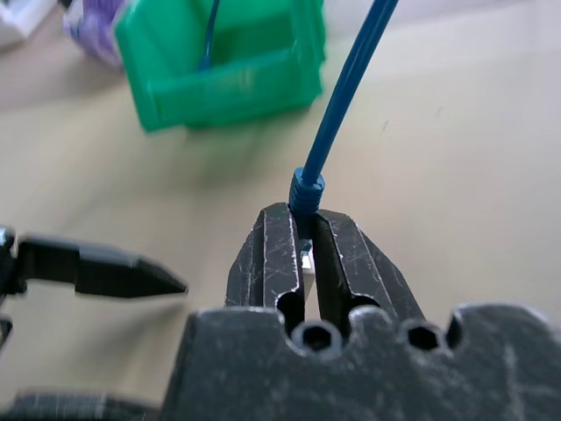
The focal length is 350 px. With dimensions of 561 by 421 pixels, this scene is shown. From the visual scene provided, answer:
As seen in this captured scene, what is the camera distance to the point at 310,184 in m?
0.09

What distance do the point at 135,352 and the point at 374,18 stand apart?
0.17 metres

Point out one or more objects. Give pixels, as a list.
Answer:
- cable (346, 82)

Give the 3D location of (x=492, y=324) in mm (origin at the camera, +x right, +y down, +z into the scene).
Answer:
(33, 17, 51)

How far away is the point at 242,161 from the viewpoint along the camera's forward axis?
0.707 feet

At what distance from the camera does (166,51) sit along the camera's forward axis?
0.725 feet

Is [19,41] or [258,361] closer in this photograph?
[258,361]

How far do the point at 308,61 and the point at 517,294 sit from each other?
0.461 feet

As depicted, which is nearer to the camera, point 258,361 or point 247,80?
point 258,361

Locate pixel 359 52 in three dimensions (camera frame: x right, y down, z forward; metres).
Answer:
(0.018, -0.034, 0.074)

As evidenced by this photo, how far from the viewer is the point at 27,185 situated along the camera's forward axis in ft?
0.92

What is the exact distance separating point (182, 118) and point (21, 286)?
116 millimetres

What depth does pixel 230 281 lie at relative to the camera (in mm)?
68

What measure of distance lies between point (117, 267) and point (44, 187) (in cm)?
16.5

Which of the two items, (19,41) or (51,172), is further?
(19,41)

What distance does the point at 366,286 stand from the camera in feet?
0.21

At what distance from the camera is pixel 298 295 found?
0.06 m

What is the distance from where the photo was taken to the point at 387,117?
194 mm
